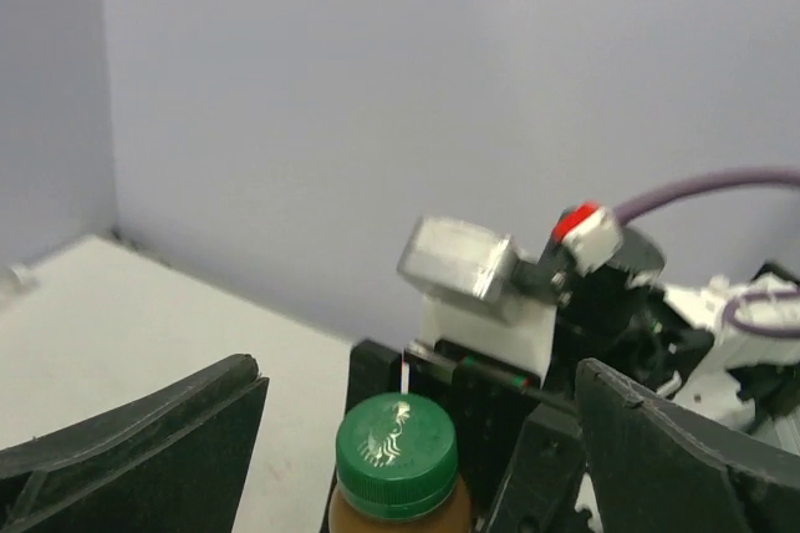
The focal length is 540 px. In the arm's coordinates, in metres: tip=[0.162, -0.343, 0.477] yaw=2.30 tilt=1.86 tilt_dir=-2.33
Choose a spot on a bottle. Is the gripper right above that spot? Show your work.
Bottle: pixel (402, 522)
Spot straight below the gripper: (389, 443)
Error right in the picture ≈ 0.010 m
Error up in the picture ≈ -0.013 m
Picture right, in the arm's axes = (cos(yaw), sin(yaw)) = (cos(2.30), sin(2.30)) = (-0.666, 0.746)
Picture up, in the arm's axes = (-sin(yaw), cos(yaw)) = (-0.746, -0.666)
Move = error right * picture right + error up * picture up = 0.010 * (-0.666, 0.746) + (-0.013) * (-0.746, -0.666) = (0.003, 0.016) m
New position = tip + move = (0.162, -0.343) + (0.003, 0.016) = (0.165, -0.327) m
Distance to move = sqrt(0.003^2 + 0.016^2) = 0.016 m
Lined up (within 0.02 m)? 0.016 < 0.02, so yes
